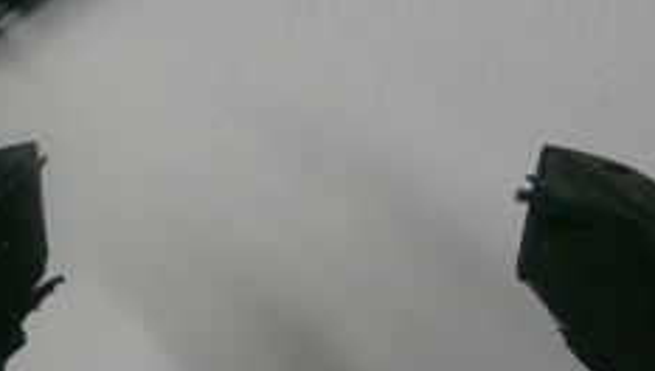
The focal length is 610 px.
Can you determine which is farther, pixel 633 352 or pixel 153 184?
pixel 153 184

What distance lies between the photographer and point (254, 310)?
218mm

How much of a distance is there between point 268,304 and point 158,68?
0.129 metres

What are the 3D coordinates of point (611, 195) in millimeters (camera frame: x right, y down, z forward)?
(35, 1, 84)

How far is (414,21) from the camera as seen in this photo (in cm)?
28.0

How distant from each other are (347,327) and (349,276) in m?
0.018

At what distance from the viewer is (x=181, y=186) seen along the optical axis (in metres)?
0.246

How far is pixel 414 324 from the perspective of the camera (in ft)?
0.696

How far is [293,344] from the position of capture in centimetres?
21.1

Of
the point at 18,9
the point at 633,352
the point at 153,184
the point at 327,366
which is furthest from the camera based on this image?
the point at 18,9

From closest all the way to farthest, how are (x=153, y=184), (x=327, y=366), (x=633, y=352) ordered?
(x=633, y=352) → (x=327, y=366) → (x=153, y=184)

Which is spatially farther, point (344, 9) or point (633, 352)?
point (344, 9)

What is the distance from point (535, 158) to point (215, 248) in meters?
0.123

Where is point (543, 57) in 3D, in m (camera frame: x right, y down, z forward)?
(0.086, -0.052, 0.264)

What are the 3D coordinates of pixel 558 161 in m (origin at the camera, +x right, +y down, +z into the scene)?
(0.032, -0.004, 0.094)

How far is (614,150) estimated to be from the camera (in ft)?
0.788

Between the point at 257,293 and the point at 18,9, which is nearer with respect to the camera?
the point at 257,293

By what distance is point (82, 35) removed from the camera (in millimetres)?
296

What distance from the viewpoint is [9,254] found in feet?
0.250

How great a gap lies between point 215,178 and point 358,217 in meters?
0.060

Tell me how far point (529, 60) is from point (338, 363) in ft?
0.479

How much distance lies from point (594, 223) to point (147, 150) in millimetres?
204

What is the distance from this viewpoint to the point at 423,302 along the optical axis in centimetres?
21.6
